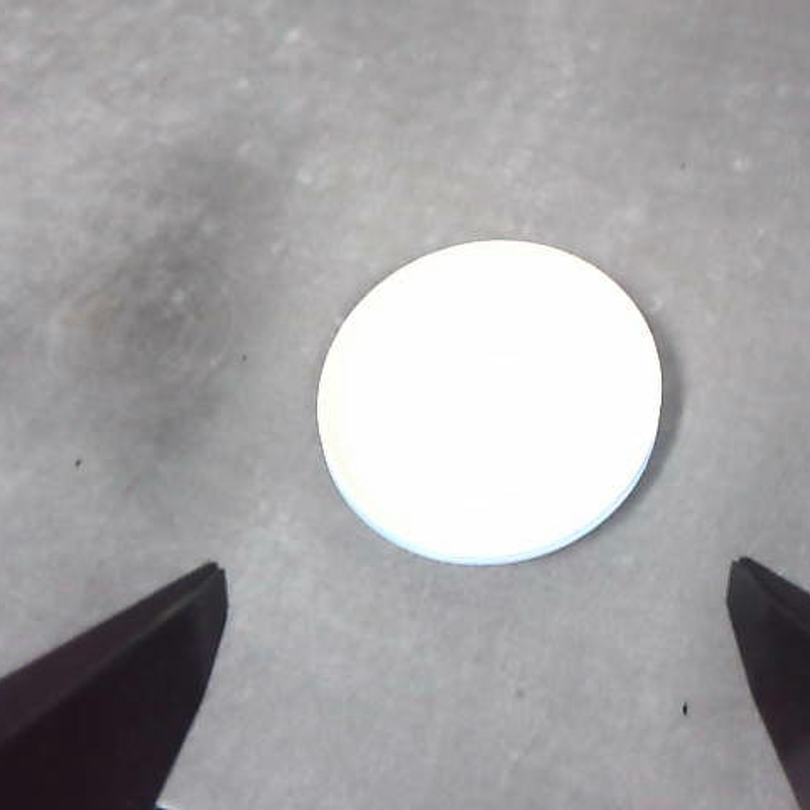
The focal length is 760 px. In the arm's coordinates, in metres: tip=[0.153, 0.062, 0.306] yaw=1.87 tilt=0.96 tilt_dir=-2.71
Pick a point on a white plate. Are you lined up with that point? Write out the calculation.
White plate: at (491, 387)
Where the gripper would land if lowered straight down: (582, 796)
Error right in the picture ≈ -0.040 m
Error up in the picture ≈ 0.226 m
Picture right, in the arm's axes = (cos(yaw), sin(yaw)) = (cos(1.87), sin(1.87)) = (-0.295, 0.956)
Picture up, in the arm's axes = (-sin(yaw), cos(yaw)) = (-0.956, -0.295)
Move = error right * picture right + error up * picture up = -0.040 * (-0.295, 0.956) + 0.226 * (-0.956, -0.295) = (-0.204, -0.105) m
Target = tip + move = (0.153, 0.062) + (-0.204, -0.105) = (-0.051, -0.043) m
Distance to move = sqrt((-0.204)^2 + (-0.105)^2) = 0.229 m
Lined up (within 0.02 m)? 0.229 >= 0.02, so no
